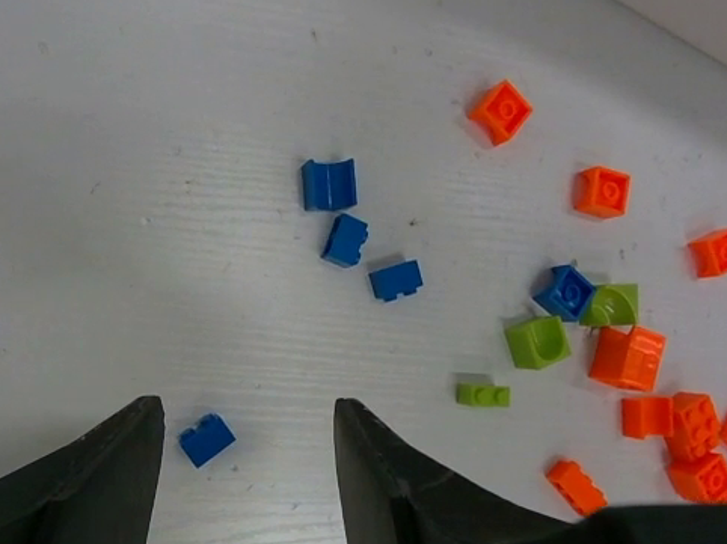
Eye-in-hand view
(1) How distant is the loose legos from the gripper fingertips? (in millimeters)
Solution: 154
(2) How distant is the small blue brick from the gripper fingertips? (in millimeters)
Solution: 45
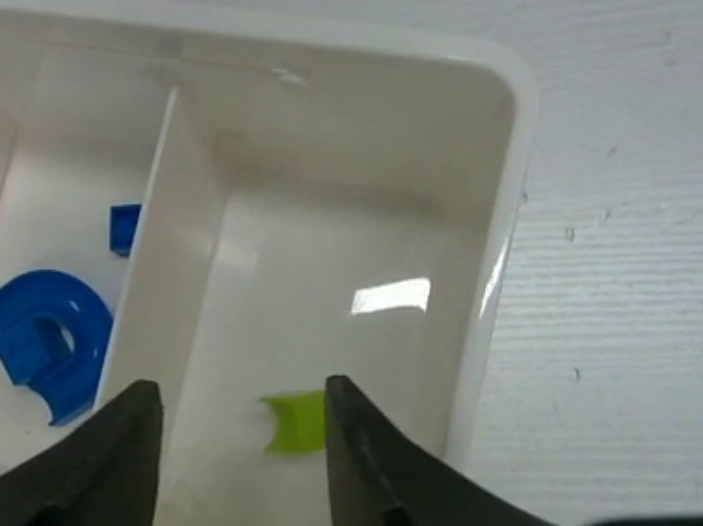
(3) How distant is the blue arch from the gripper fingertips? (in millimeters)
Solution: 116
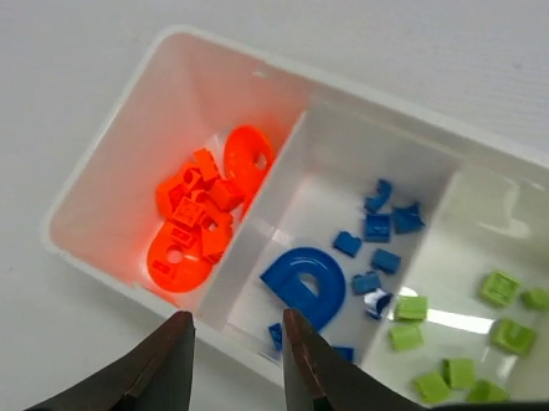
(4) How distant is the white tray at column 103, row 179 from the gripper fingertips? (in millimeters)
Solution: 159
